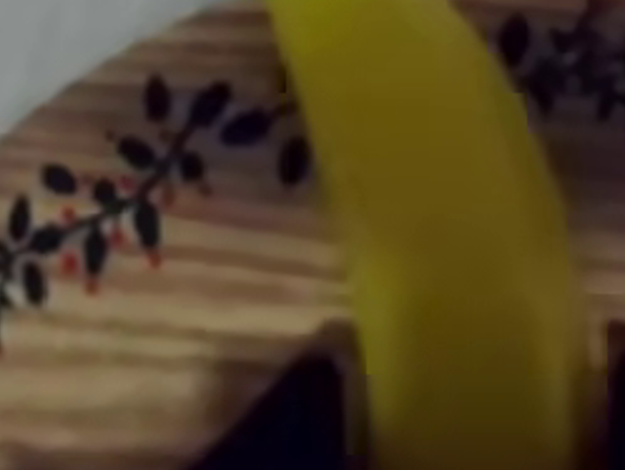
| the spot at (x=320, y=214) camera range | 15.1 centimetres. |
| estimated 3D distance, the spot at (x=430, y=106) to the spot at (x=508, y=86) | 1.2 centimetres. |
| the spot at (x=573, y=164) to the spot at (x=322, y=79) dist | 4.0 centimetres. |
